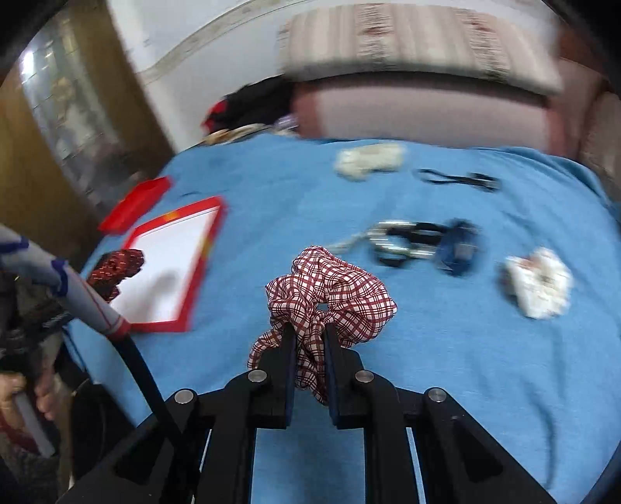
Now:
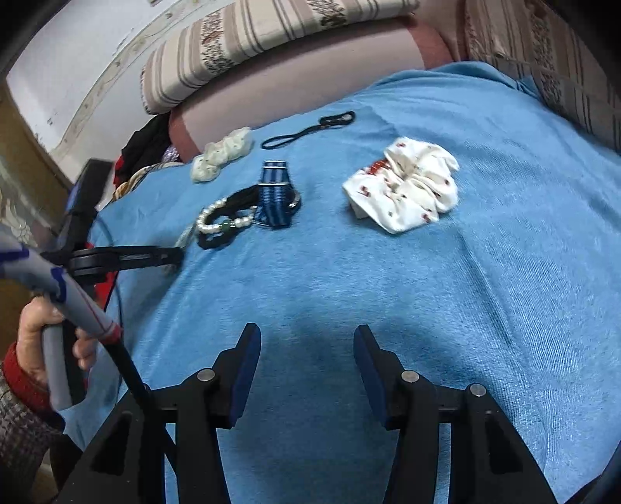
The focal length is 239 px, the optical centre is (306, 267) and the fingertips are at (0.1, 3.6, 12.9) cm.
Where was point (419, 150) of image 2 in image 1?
[554, 265]
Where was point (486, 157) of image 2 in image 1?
[580, 279]
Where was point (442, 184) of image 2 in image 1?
[562, 298]
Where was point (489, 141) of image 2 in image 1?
[581, 260]
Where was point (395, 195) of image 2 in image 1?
[535, 293]
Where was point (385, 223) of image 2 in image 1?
[527, 309]
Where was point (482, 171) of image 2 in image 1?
[577, 289]
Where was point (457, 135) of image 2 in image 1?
[565, 246]
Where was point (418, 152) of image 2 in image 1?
[553, 266]
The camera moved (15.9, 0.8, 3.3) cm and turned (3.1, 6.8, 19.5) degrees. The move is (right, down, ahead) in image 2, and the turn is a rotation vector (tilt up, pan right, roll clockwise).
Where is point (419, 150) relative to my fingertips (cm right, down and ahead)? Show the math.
In image 1: (554, 265)
Lens distortion: too large to triangulate
Estimated depth ≈ 15.2 cm
Right of the camera ≈ 8.7 cm
Down from the camera ≈ -9.0 cm
From the fingertips = (right, down, depth) − fingertips = (8.7, -9.0, 15.2) − (0.1, 3.6, 12.9) = (8.6, -12.6, 2.3) cm
Between the fingers? no
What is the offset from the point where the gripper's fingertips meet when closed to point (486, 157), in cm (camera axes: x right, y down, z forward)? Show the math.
In image 1: (580, 279)
Lens distortion: too large to triangulate
Estimated depth ≈ 15.6 cm
Right of the camera ≈ 16.7 cm
Down from the camera ≈ -10.2 cm
From the fingertips = (right, down, depth) − fingertips = (16.7, -10.2, 15.6) − (0.1, 3.6, 12.9) = (16.6, -13.8, 2.7) cm
Between the fingers? no
